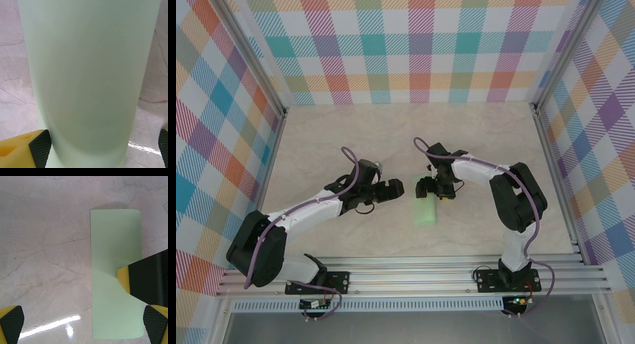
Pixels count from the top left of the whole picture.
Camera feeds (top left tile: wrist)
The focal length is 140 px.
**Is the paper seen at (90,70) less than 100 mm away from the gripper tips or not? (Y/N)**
Y

